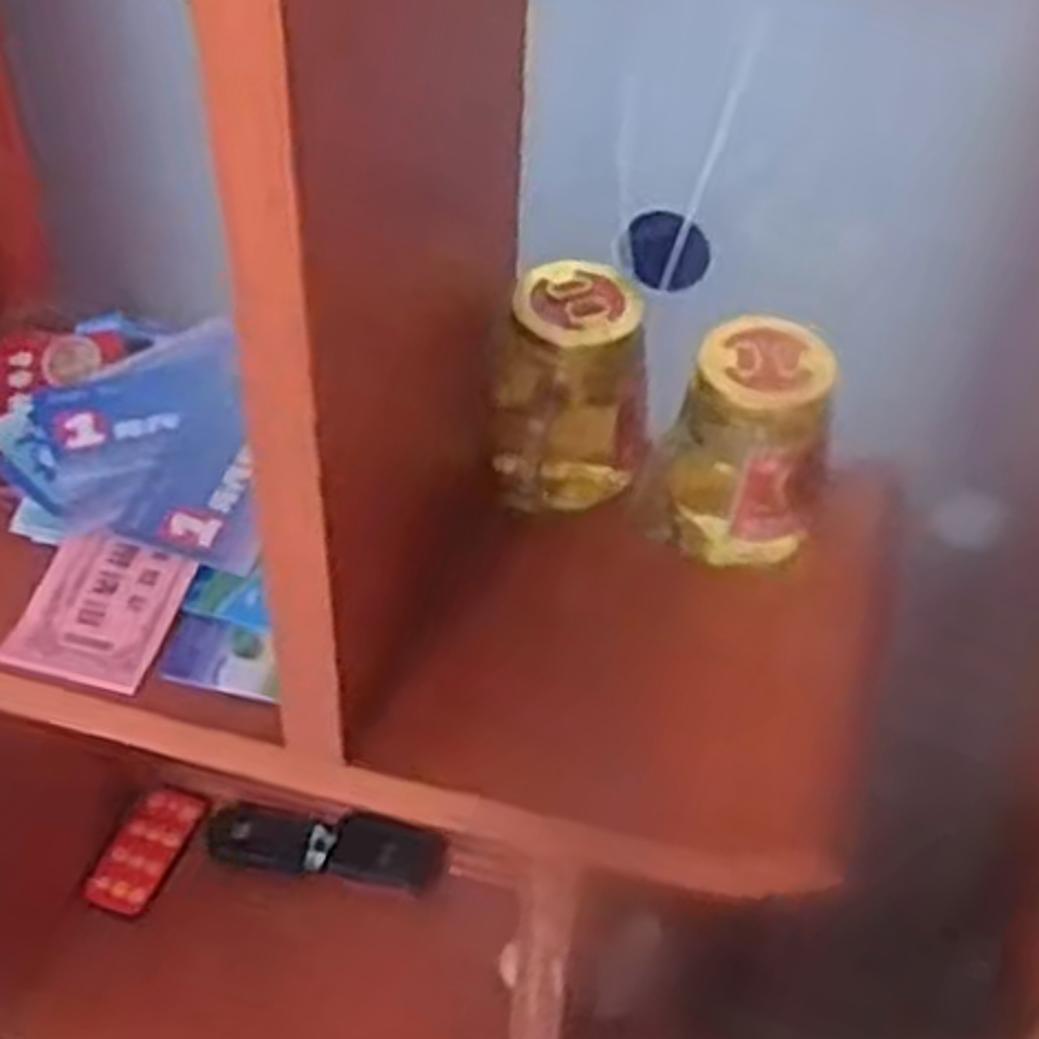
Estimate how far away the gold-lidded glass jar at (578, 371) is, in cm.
55.3
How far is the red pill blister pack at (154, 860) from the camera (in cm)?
88.2
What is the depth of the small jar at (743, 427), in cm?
54.3
